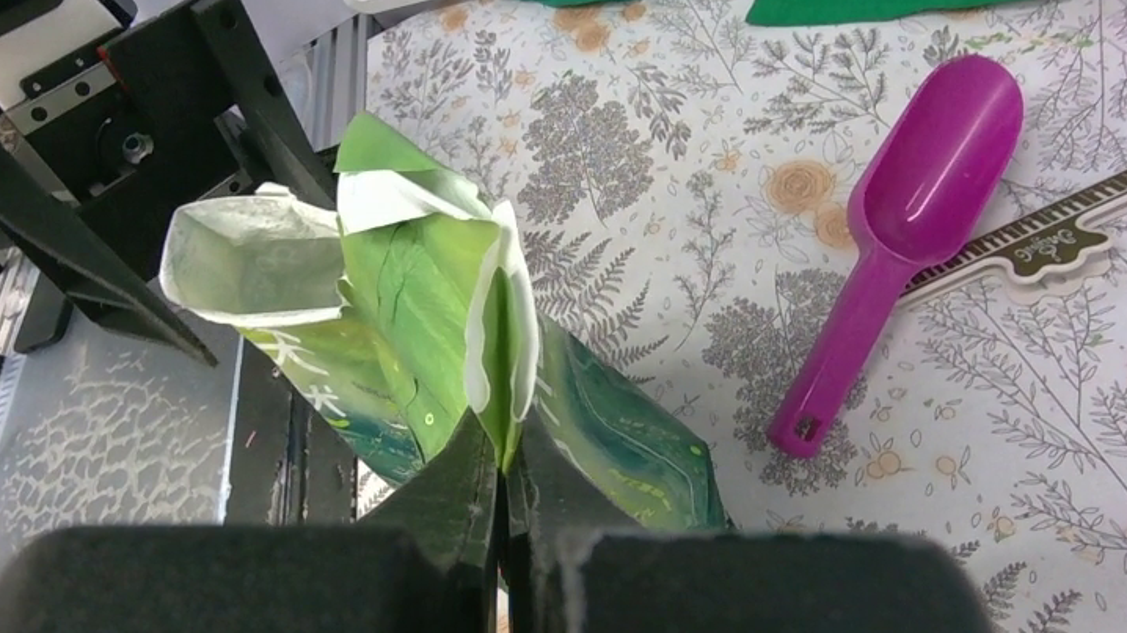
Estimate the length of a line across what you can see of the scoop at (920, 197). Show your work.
Actual size ≈ 22.6 cm
Endpoints: (770, 437), (1003, 67)
Size in pixels = √((1003 - 770)² + (437 - 67)²) = 437 px
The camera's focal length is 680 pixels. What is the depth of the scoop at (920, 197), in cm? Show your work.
Depth = focal length × actual size / size in pixels = 680 × 22.6 / 437 = 35.2 cm
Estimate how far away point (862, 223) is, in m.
0.345
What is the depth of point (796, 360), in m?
0.378
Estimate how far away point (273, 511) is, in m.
0.491
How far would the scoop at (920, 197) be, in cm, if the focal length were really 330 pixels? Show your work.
Depth = focal length × actual size / size in pixels = 330 × 22.6 / 437 = 17.1 cm
